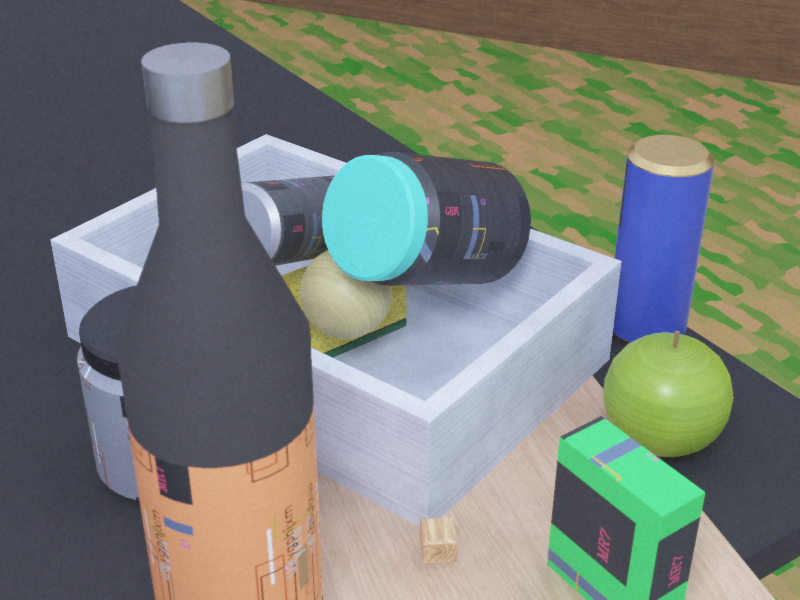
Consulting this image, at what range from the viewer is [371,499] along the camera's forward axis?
654 mm

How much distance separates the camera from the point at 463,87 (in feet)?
11.432

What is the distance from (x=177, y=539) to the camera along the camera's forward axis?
0.477 meters

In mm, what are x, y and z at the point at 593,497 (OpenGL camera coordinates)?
(92, -94, -559)

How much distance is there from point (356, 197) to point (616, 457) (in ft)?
0.708

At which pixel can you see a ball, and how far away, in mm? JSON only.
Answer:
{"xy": [341, 300], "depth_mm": 698}

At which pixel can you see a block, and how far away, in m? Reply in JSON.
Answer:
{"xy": [438, 540], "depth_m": 0.606}

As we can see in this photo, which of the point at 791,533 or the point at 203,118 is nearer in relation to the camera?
the point at 203,118

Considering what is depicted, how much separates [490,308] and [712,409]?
19.3 cm

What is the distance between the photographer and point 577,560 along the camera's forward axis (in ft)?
1.929

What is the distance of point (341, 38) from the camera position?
3.822 meters

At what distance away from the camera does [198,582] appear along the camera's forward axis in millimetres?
487

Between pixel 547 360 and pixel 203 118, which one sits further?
pixel 547 360

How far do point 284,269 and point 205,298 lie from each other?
43.0 centimetres

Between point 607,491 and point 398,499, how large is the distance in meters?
0.135

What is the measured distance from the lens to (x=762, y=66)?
3515 millimetres

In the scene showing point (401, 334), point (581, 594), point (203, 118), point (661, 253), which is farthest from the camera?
point (401, 334)

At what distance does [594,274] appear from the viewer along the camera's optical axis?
714 millimetres

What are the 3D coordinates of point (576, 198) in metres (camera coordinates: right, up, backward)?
(0.436, 0.251, -2.901)
